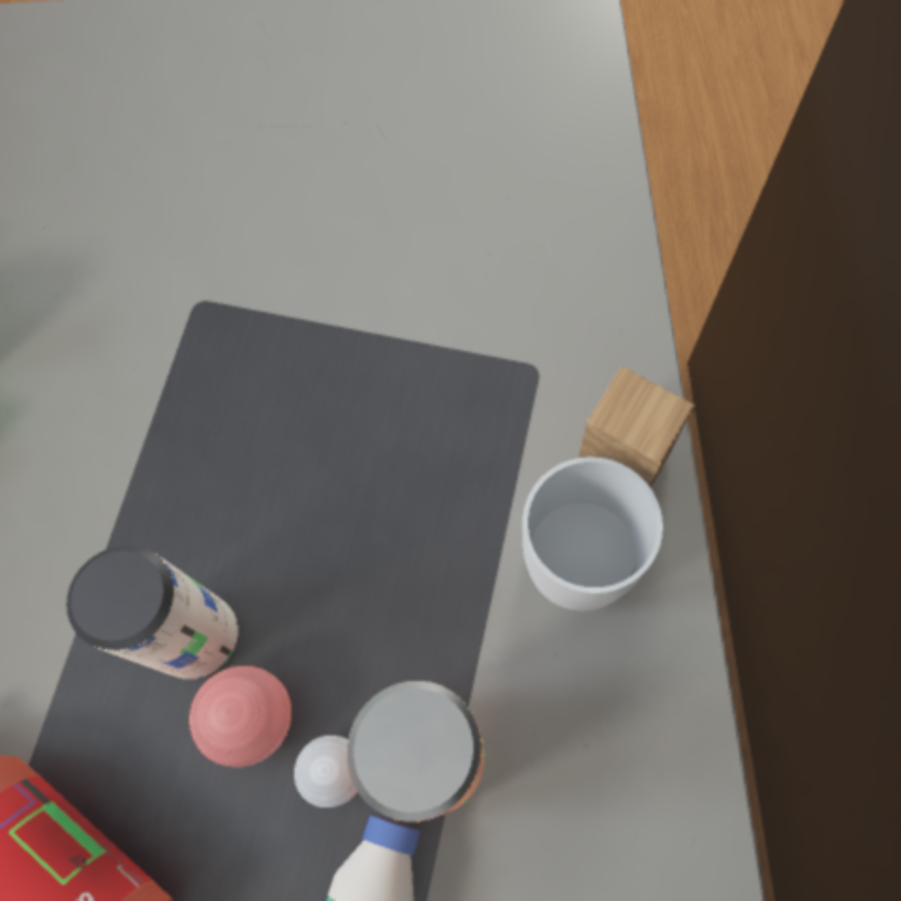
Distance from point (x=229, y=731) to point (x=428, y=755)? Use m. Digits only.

0.13

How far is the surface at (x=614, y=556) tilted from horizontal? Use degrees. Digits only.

0

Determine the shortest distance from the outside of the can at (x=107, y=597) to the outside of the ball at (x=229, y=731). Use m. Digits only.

0.01

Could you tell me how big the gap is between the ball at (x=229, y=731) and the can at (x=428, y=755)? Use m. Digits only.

0.05

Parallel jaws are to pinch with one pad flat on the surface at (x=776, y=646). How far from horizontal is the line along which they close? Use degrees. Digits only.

0

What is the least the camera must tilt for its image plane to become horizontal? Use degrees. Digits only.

20

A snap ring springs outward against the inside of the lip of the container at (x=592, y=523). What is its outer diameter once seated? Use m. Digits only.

0.07

